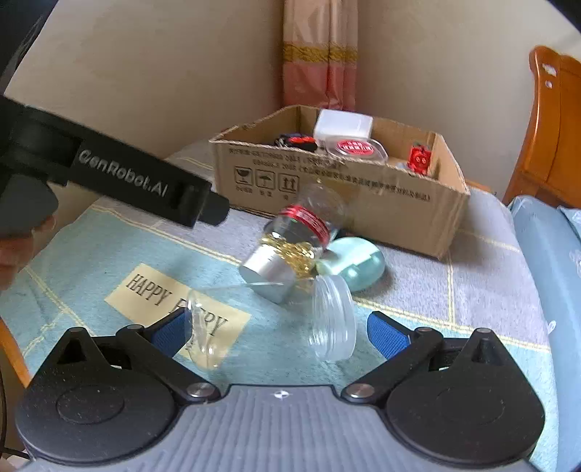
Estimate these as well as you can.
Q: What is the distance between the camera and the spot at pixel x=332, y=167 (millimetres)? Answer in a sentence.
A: Along the camera's viewing axis, the spot at pixel x=332, y=167 is 223 mm out.
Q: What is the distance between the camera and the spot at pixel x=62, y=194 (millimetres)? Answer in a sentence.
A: Along the camera's viewing axis, the spot at pixel x=62, y=194 is 307 mm out.
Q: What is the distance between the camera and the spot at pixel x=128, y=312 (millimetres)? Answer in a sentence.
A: Along the camera's viewing axis, the spot at pixel x=128, y=312 is 187 mm out.
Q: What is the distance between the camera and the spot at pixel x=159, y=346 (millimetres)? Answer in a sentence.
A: Along the camera's viewing axis, the spot at pixel x=159, y=346 is 95 mm out.
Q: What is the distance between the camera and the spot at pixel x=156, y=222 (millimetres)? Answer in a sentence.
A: Along the camera's viewing axis, the spot at pixel x=156, y=222 is 277 mm out.
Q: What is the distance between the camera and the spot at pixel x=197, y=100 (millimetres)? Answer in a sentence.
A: Along the camera's viewing axis, the spot at pixel x=197, y=100 is 511 mm out.
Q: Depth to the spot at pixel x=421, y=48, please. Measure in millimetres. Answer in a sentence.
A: The scene depth at the spot at pixel x=421, y=48 is 707 mm.
